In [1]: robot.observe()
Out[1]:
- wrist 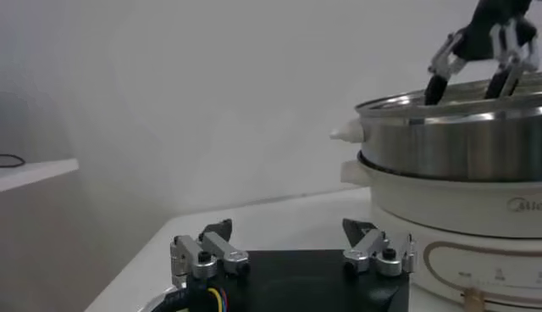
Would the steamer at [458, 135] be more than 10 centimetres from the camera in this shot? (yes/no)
yes
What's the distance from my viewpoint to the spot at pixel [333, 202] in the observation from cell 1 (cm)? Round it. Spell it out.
sixty-three centimetres
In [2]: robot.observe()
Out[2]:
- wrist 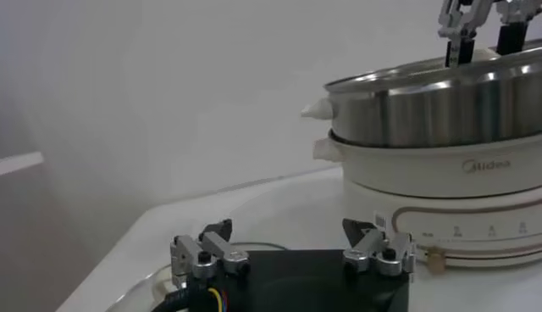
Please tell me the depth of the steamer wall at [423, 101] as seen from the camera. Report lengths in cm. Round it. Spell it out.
twenty-six centimetres
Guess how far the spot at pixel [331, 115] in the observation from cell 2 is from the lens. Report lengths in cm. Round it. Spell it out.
thirty-seven centimetres
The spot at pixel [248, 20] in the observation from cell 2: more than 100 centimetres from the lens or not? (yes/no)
no
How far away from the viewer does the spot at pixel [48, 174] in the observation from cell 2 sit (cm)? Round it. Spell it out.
seventy centimetres
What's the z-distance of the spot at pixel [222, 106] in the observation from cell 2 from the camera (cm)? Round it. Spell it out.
sixty-seven centimetres
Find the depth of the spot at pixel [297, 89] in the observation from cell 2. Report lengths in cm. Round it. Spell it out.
sixty-six centimetres
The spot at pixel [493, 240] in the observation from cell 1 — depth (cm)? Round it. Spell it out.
twenty-six centimetres
